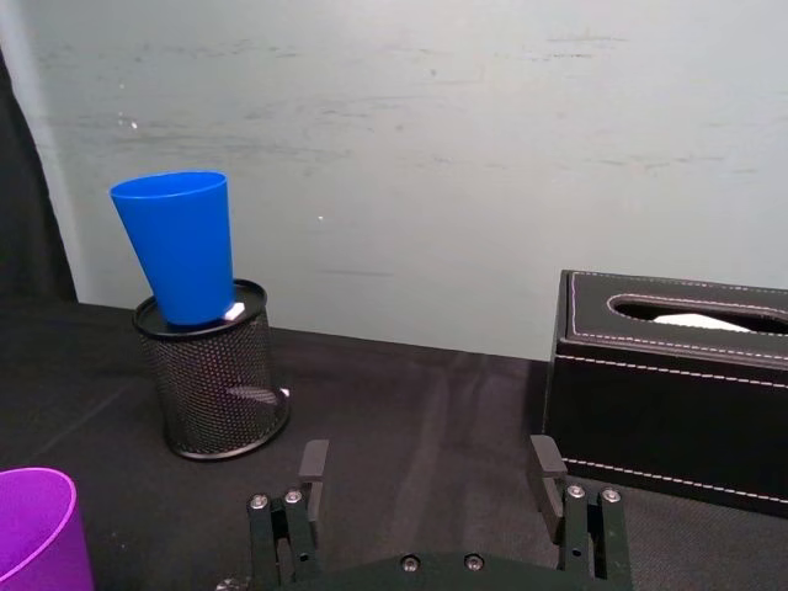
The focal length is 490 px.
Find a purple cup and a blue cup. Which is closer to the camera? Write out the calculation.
Purple cup: at (64, 569), depth ≈ 16.5 cm
Blue cup: at (174, 212), depth ≈ 25.1 cm
Depths: 16.5 < 25.1
Closer to the camera: purple cup
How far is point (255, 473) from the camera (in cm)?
30.9
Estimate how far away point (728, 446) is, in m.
0.27
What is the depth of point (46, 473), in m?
0.19
